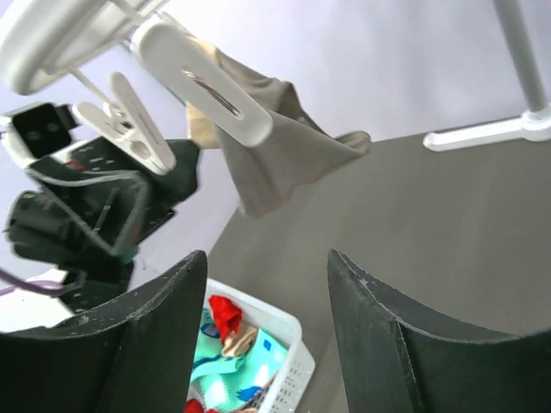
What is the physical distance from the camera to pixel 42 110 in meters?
0.298

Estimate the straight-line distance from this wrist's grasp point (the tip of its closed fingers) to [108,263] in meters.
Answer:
0.286

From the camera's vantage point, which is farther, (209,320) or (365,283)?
(209,320)

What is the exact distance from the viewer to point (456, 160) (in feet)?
2.007

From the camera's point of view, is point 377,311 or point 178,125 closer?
point 377,311

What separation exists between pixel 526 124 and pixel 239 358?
625mm

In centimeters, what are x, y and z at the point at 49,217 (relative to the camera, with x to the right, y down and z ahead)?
(-21.9, 0.8, 32.4)

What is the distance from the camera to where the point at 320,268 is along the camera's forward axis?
667mm

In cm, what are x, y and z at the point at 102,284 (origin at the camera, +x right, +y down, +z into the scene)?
(-18.6, 8.1, 35.9)

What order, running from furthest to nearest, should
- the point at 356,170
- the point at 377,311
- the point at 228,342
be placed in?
the point at 356,170
the point at 228,342
the point at 377,311

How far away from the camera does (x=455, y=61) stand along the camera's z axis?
561 millimetres

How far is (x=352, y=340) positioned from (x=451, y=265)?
463 millimetres

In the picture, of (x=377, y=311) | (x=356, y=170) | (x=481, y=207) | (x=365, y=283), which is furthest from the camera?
(x=356, y=170)

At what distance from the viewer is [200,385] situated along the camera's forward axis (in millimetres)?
605

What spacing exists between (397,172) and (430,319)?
2.176ft

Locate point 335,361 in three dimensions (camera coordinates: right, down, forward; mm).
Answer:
(93, 237, 522)

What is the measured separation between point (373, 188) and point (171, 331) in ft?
2.182

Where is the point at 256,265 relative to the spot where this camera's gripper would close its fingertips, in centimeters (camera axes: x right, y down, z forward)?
(-4.3, 11.4, 66.2)

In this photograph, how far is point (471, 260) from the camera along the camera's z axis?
484 mm

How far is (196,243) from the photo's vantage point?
1075 millimetres

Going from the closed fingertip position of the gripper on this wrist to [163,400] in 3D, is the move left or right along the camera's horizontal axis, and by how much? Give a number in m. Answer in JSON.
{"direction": "left", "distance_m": 0.026}

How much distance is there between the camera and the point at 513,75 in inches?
20.96

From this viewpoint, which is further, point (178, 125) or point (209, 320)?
point (178, 125)

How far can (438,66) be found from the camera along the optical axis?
585mm

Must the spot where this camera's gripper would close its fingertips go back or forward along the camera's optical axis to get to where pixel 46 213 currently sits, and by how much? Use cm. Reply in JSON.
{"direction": "forward", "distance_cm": 17.4}

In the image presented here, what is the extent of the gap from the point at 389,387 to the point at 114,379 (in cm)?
5.5

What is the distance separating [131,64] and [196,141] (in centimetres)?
83.6
